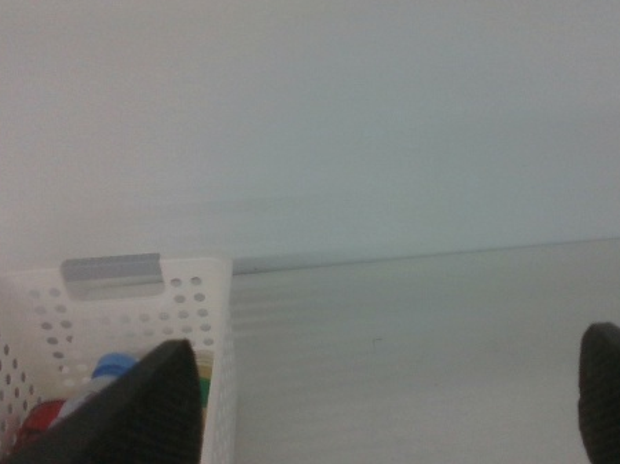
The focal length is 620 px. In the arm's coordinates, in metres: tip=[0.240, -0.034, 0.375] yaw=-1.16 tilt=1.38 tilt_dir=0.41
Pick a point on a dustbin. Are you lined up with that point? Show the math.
Dustbin: at (99, 306)
Spot straight below the gripper: below the picture
Offset right in the picture ≈ -0.221 m
Offset up in the picture ≈ 0.292 m
Picture right, in the arm's axes = (cos(yaw), sin(yaw)) = (cos(-1.16), sin(-1.16)) = (0.399, -0.917)
Picture up, in the arm's axes = (-sin(yaw), cos(yaw)) = (0.917, 0.399)
Move = offset right * picture right + offset up * picture up = -0.221 * (0.399, -0.917) + 0.292 * (0.917, 0.399) = (0.180, 0.319) m
Target = tip + move = (0.240, -0.034) + (0.180, 0.319) = (0.420, 0.285) m
Distance to move = sqrt(0.180^2 + 0.319^2) = 0.366 m
Lined up (within 0.02 m)? 0.366 >= 0.02, so no
